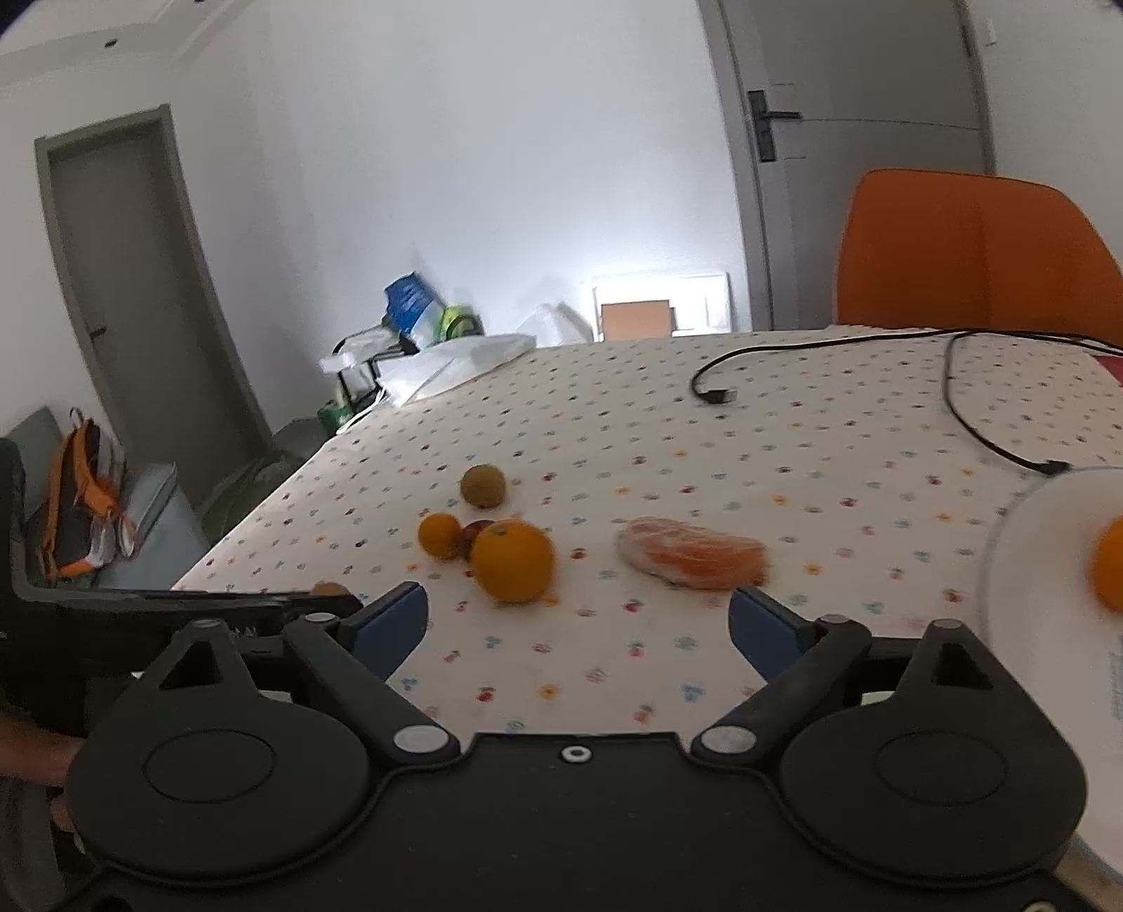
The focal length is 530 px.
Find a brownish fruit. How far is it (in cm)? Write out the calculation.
Location: (481, 485)
Endpoints: (460, 486), (506, 486)
Span in the image = 506 - 460 = 46 px
True span: about 2.9 cm
Depth = focal length * true span / span in the image = 530 * 2.9 / 46 = 33.4 cm
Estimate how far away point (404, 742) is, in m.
0.055
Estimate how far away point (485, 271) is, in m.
1.848
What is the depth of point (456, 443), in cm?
40.4
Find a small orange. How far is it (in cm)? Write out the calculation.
Location: (512, 552)
Endpoints: (470, 561), (553, 561)
Span in the image = 553 - 470 = 83 px
True span: about 3.8 cm
Depth = focal length * true span / span in the image = 530 * 3.8 / 83 = 24.3 cm
